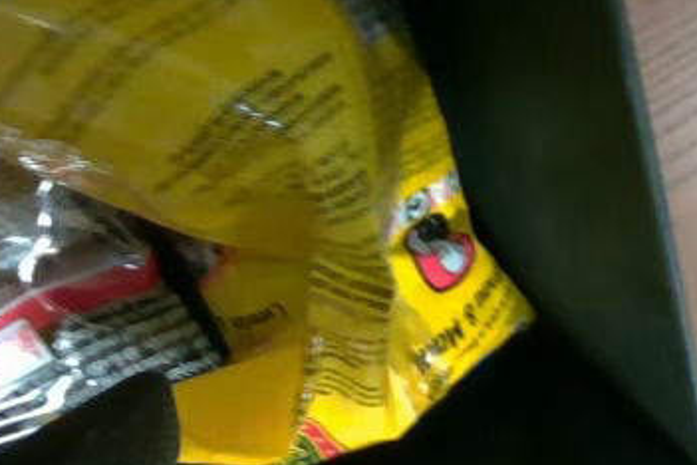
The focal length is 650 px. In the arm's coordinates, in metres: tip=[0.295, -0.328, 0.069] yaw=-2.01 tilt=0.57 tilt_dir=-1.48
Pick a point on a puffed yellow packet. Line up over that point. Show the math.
Puffed yellow packet: at (134, 20)
Where the gripper would land: (361, 343)
Gap right in the image ~ -0.034 m
Gap up in the image ~ 0.056 m
Image right, in the arm's axes = (cos(yaw), sin(yaw)) = (cos(-2.01), sin(-2.01)) = (-0.425, -0.905)
Image up, in the arm's axes = (-sin(yaw), cos(yaw)) = (0.905, -0.425)
Move = gap right * image right + gap up * image up = -0.034 * (-0.425, -0.905) + 0.056 * (0.905, -0.425) = (0.065, 0.007) m
Target = tip + move = (0.295, -0.328) + (0.065, 0.007) = (0.360, -0.321) m
Distance to move = sqrt(0.065**2 + 0.007**2) = 0.065 m
Lined up before the move (within 0.02 m)? 0.065 >= 0.02, so no
